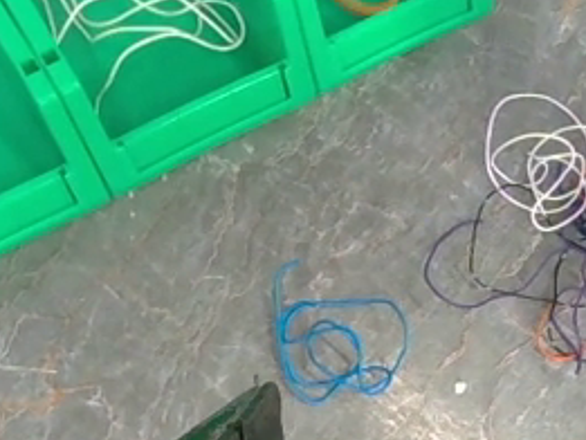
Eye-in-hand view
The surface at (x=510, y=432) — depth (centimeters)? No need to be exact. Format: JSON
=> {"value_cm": 49}
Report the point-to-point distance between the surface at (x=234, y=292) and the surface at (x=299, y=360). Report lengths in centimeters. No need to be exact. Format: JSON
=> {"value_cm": 5}
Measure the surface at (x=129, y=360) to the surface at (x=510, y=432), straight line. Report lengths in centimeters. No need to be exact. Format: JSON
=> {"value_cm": 21}
